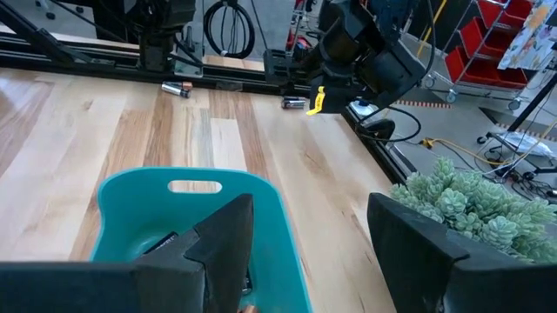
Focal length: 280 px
> distance from the point at 25,233 to the point at 45,223 in millimeters? Just the number.
15
> Is the point at 487,160 or the point at 294,97 the nearer one?
point at 294,97
> How distant is the point at 506,196 from the point at 37,92 in millimeters? Just the number.
587
> At what distance from the camera does the point at 542,128 appear in millimeters? Just the number.
2973
> By how much does the camera's distance to the point at 37,92 exceed its distance to the point at 506,196 in millimeters? Just the number.
184
> Find the depth of the point at 25,233. Give it in millimeters. Just the number.
251
